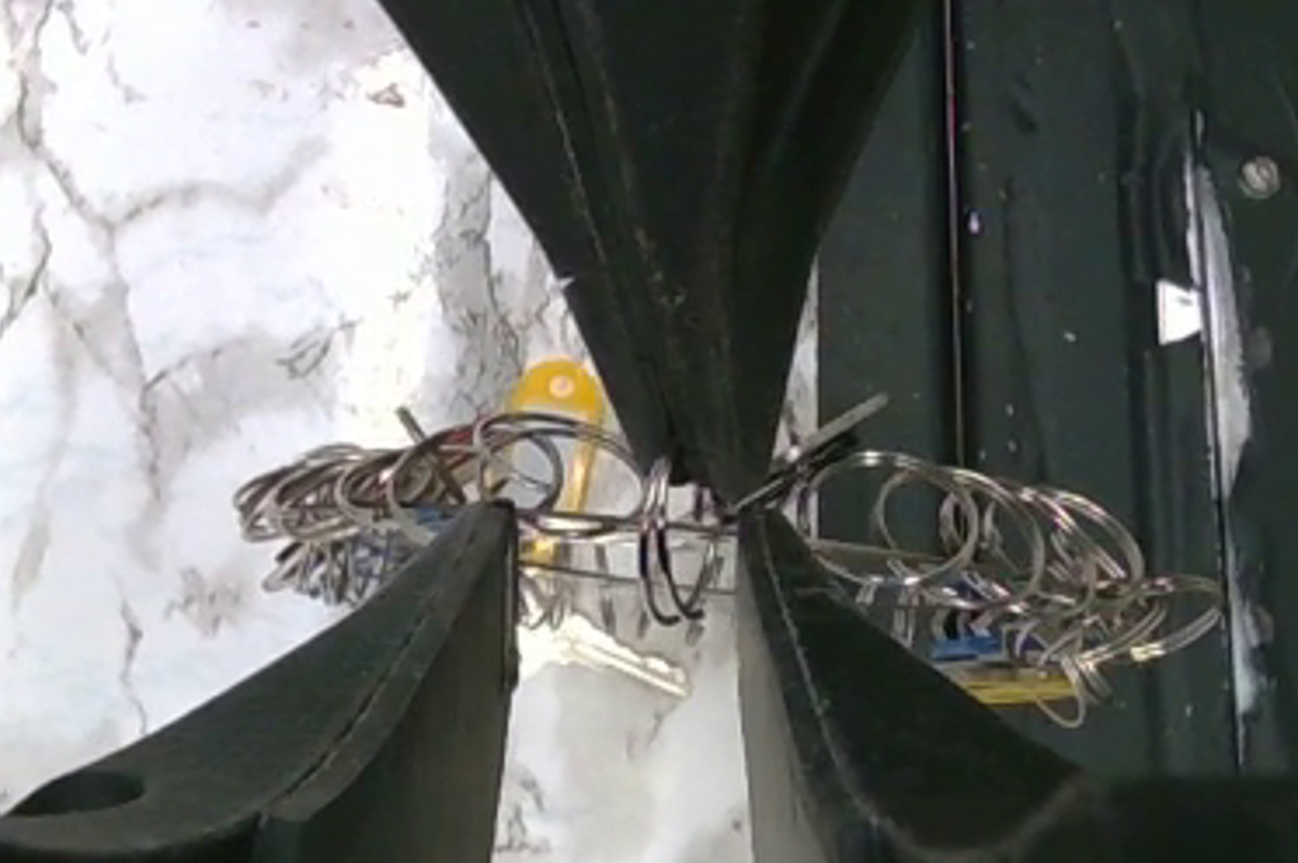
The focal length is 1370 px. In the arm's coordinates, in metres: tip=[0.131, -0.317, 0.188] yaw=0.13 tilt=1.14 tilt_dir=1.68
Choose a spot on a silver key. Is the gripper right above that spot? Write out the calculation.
Silver key: at (568, 642)
Where the gripper would land: (624, 638)
Error right in the image ≈ -0.013 m
Error up in the image ≈ -0.001 m
Image right, in the arm's axes = (cos(yaw), sin(yaw)) = (cos(0.13), sin(0.13)) = (0.992, 0.130)
Image up, in the arm's axes = (-sin(yaw), cos(yaw)) = (-0.130, 0.992)
Move = error right × image right + error up × image up = -0.013 × (0.992, 0.130) + (-0.001) × (-0.130, 0.992) = (-0.013, -0.003) m
Target = tip + move = (0.131, -0.317) + (-0.013, -0.003) = (0.118, -0.320) m
Length of the move = √((-0.013)² + (-0.003)²) = 0.013 m
Lined up (within 0.02 m)? 0.013 < 0.02, so yes
